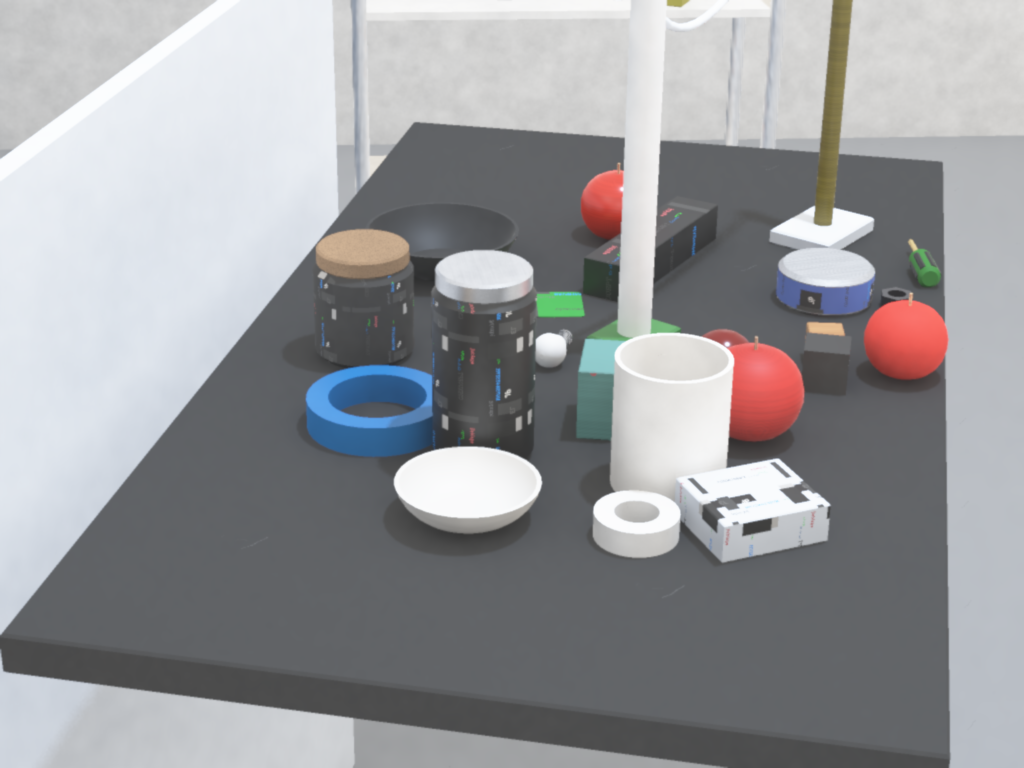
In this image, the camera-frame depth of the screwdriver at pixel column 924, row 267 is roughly one hundred seventy-one centimetres.
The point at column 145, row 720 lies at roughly one hundred seventy-five centimetres from the camera.
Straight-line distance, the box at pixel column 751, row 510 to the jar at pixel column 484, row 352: twenty-two centimetres.
